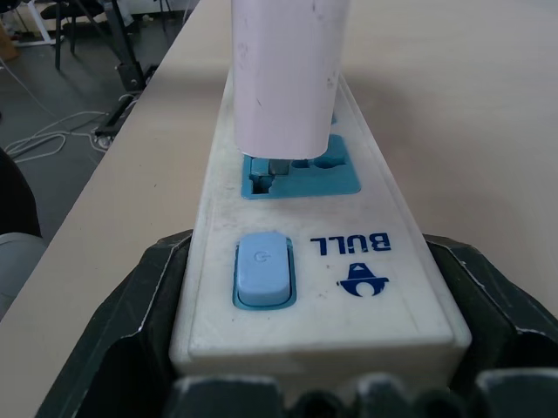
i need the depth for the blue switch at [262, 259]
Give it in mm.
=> 72 mm
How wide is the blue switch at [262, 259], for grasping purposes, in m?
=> 0.011 m
